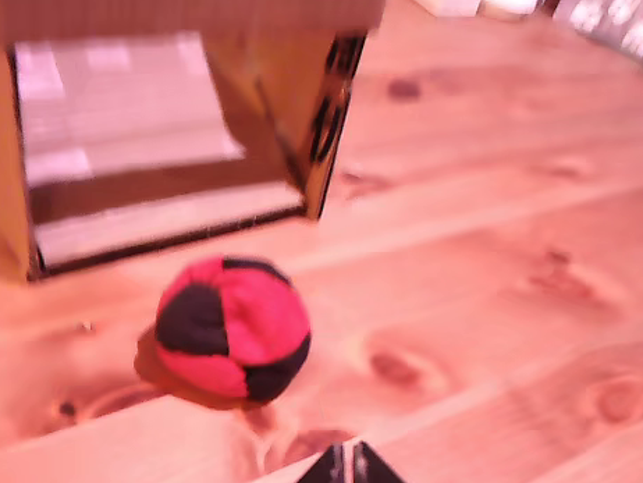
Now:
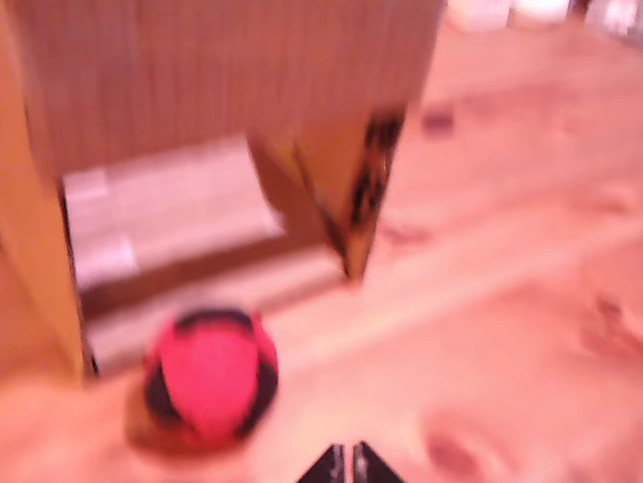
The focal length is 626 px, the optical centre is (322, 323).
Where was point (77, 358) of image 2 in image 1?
[22, 250]
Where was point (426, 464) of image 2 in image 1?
[369, 374]
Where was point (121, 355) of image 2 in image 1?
[69, 255]
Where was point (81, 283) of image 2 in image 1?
[31, 176]
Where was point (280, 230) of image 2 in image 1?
[238, 152]
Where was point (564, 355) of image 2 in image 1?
[512, 294]
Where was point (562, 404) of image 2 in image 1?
[507, 334]
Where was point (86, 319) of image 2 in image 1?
[34, 217]
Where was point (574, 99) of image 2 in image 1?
[537, 82]
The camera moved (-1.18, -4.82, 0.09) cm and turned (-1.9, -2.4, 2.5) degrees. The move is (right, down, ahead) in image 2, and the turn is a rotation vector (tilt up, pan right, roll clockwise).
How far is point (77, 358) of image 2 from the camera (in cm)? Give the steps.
Same point in image 1: (22, 250)
Lens distortion: small
Corrected for the turn = (22, 250) rotated by (1.9, 2.4, -2.5) degrees = (49, 243)
Parallax in y = 243 - 358 = -115 px
Pixels from centre = 243 - 323 = -80 px
Depth = (focal length · move down - pixels from centre · move ahead) / parallax = (626 · (-4.82) - (-80) · 0.09) / (-115) = (-3017.32 - (-7.2)) / (-115) = -3010.12 / (-115) = 26.2 cm
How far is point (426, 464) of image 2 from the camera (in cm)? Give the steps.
Same point in image 1: (369, 374)
Lens distortion: small
Corrected for the turn = (369, 374) rotated by (1.9, 2.4, -2.5) degrees = (397, 351)
Parallax in y = 351 - 464 = -113 px
Pixels from centre = 351 - 323 = 28 px
Depth = (focal length · move down - pixels from centre · move ahead) / parallax = (626 · (-4.82) - 28 · 0.09) / (-113) = (-3017.32 - 2.52) / (-113) = -3019.84 / (-113) = 26.7 cm
